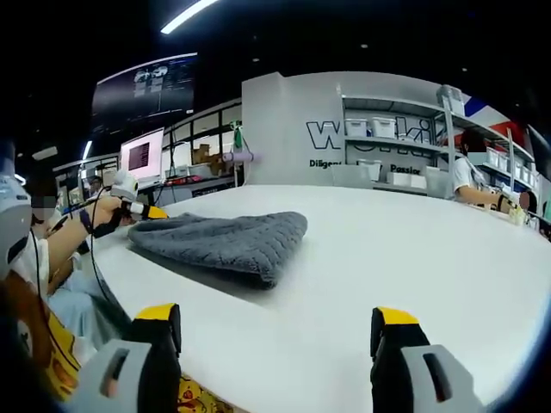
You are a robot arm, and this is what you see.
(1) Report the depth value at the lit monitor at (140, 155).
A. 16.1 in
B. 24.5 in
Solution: B
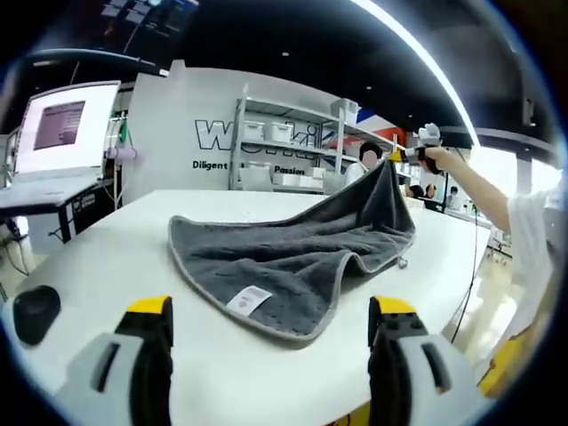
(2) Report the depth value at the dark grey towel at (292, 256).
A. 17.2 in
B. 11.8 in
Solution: B
